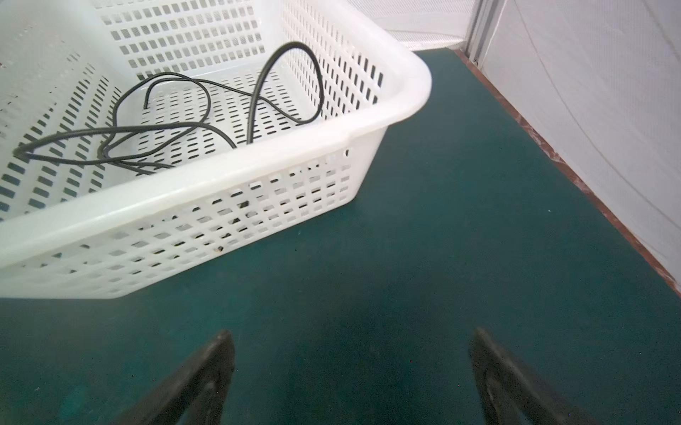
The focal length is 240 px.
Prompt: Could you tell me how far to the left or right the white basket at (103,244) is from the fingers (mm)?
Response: 110 millimetres left.

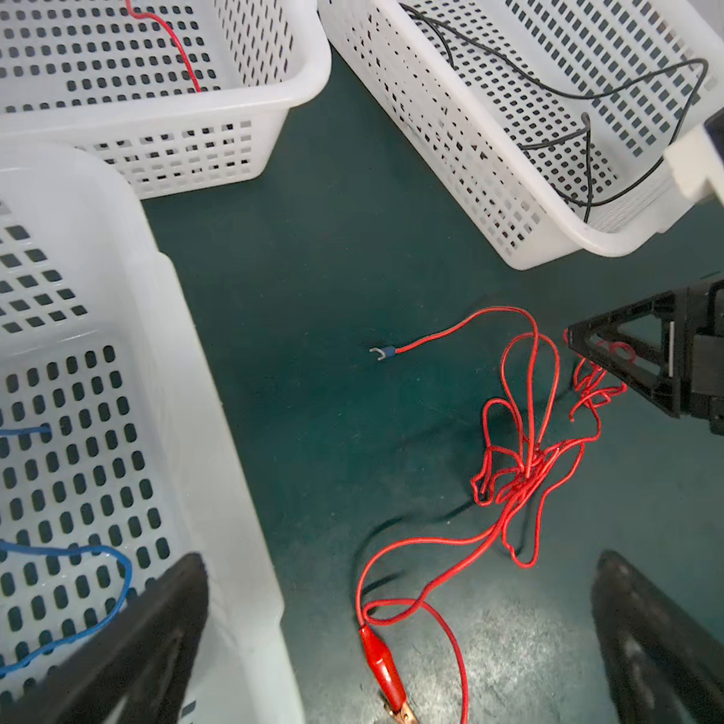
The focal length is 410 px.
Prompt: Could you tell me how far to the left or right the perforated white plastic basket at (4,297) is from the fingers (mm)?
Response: 195 millimetres left.

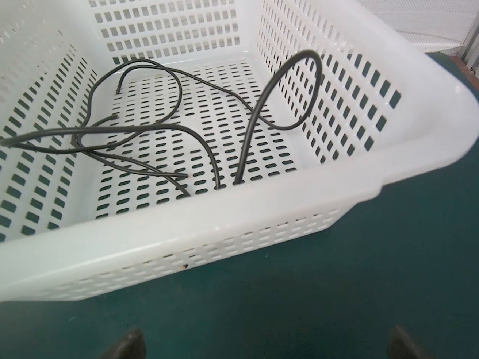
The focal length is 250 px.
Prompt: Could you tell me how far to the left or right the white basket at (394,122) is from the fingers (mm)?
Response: 69 millimetres right.

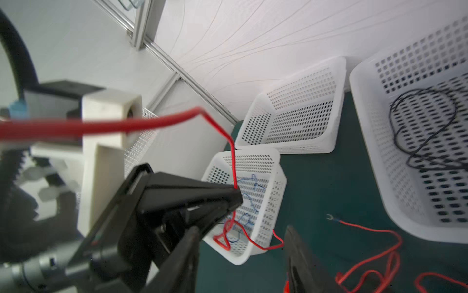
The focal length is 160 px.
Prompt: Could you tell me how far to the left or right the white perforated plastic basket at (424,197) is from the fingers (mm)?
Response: 294 millimetres right.

